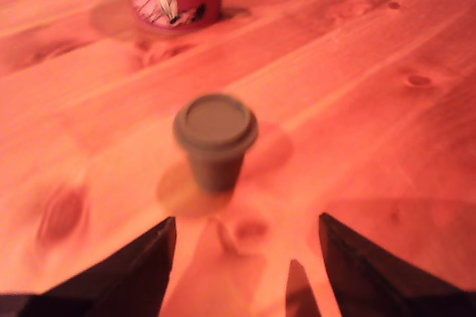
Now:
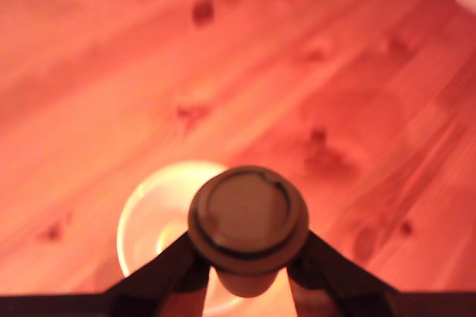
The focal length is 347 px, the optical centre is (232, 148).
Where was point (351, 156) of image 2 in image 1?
out of view
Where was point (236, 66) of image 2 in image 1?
out of view
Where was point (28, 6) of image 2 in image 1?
out of view
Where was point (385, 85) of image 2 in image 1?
out of view
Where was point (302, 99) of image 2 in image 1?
out of view
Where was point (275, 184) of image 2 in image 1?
moved
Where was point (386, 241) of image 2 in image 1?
[375, 11]
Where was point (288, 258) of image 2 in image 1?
on the gripper
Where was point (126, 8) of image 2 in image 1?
out of view
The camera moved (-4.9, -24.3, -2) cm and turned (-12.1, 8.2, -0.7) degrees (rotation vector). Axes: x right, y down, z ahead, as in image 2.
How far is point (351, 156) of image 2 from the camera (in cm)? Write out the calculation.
In image 1: out of view, so can't triangulate
Depth by eye ≈ 32.4 cm
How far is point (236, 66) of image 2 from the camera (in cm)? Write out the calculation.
In image 1: out of view, so can't triangulate
Depth by eye ≈ 35.9 cm
